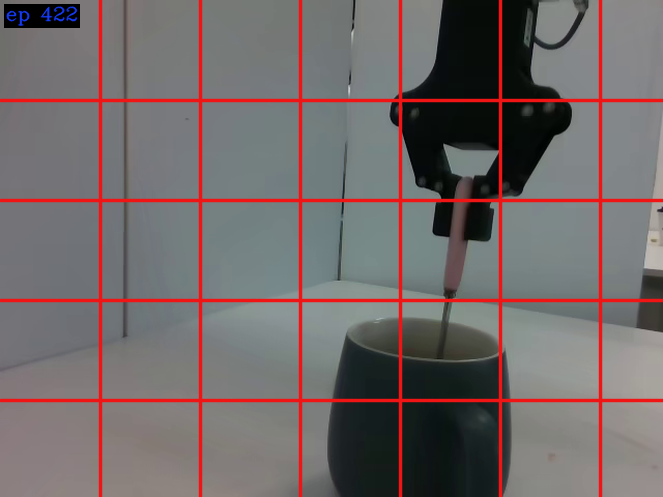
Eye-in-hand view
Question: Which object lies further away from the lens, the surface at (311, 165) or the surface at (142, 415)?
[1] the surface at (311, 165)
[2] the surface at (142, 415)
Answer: 1

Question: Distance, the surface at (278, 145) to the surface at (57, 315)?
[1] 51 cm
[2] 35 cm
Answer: 2

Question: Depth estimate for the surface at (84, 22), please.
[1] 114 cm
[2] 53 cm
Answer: 2

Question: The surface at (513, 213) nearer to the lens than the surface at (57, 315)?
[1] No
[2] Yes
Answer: 1

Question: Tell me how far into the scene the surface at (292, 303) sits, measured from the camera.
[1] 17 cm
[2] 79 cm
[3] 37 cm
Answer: 2

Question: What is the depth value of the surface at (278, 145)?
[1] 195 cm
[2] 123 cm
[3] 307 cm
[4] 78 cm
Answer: 4

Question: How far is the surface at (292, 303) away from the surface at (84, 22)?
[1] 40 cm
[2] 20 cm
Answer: 1

